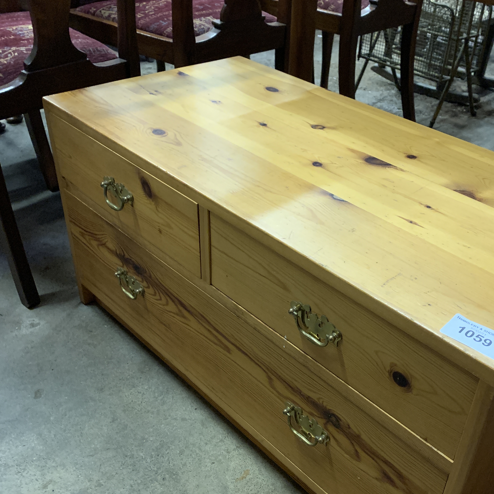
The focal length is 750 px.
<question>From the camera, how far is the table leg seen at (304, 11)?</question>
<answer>1.55 meters</answer>
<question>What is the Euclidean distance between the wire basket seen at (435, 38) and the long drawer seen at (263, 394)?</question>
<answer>1.48 meters</answer>
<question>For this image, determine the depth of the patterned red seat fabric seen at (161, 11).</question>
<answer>1.65 meters</answer>
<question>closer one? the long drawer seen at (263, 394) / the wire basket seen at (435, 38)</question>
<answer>the long drawer</answer>
